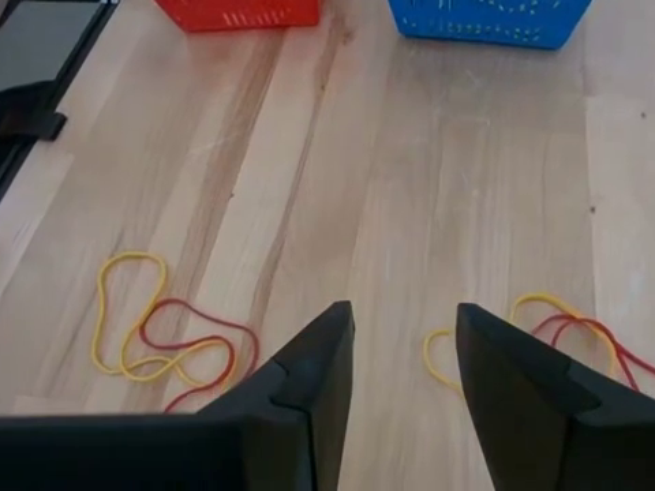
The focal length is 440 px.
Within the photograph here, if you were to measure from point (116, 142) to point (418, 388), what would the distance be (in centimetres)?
29.3

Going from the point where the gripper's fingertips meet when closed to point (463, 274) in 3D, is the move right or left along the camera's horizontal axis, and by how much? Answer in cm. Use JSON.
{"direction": "right", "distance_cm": 6.1}

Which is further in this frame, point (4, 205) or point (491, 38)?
point (4, 205)

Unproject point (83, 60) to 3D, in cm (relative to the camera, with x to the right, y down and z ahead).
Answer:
(-21.6, -16.5, 41.3)

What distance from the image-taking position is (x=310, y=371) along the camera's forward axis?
71 mm

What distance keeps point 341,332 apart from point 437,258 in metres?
0.188

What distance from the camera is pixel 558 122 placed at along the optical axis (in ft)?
0.949

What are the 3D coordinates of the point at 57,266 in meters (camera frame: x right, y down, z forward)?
(-0.183, 0.014, 0.316)

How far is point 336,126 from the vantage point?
1.065 ft

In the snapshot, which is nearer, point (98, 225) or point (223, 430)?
point (223, 430)

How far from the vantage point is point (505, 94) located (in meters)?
0.308

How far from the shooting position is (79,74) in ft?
1.330

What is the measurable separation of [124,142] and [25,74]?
153 millimetres

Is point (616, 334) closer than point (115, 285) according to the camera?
Yes

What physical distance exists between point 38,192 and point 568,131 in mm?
386

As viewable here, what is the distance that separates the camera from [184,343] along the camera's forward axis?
0.894 feet

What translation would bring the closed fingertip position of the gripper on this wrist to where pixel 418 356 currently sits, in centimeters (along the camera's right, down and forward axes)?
(3.1, 4.2, 13.3)

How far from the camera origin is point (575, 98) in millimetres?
295

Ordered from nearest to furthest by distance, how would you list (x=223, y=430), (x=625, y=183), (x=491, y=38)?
(x=223, y=430), (x=625, y=183), (x=491, y=38)

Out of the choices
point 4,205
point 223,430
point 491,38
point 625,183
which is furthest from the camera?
point 4,205

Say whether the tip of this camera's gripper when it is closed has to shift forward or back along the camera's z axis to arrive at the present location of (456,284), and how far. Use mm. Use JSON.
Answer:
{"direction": "forward", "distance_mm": 147}

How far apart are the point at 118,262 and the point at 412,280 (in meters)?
0.197

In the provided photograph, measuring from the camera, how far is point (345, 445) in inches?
9.02

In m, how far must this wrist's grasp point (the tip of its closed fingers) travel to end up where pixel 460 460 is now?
0.146

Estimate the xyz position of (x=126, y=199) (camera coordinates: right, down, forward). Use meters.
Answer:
(-0.144, -0.033, 0.331)

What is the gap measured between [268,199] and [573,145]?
20.8cm

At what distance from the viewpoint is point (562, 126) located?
0.288 meters
